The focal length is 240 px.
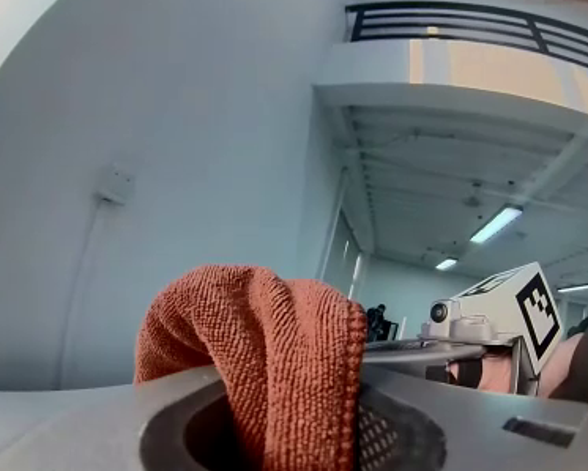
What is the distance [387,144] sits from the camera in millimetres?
2168

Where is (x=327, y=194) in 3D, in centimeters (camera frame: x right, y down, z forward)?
(29.1, -36.0, 206.4)

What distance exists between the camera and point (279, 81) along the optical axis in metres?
1.087

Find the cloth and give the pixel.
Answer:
(270, 358)

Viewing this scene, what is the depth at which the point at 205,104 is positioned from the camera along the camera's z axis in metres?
0.725

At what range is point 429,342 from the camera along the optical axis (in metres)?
0.178

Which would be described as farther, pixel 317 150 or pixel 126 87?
pixel 317 150

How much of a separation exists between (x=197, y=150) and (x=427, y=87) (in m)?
1.288

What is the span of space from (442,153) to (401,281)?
3555 mm

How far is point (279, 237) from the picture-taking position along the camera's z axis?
1.416 m

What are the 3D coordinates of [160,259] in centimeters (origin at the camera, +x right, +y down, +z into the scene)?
(-42.1, 7.4, 68.5)

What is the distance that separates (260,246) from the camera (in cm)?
123.8

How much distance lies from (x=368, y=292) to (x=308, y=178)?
163.43 inches

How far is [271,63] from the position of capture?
997 millimetres

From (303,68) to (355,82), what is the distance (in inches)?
13.10

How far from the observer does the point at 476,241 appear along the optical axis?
2815 millimetres

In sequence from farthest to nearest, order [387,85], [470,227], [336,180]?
[470,227], [336,180], [387,85]

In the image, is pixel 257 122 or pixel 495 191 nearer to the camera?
pixel 257 122
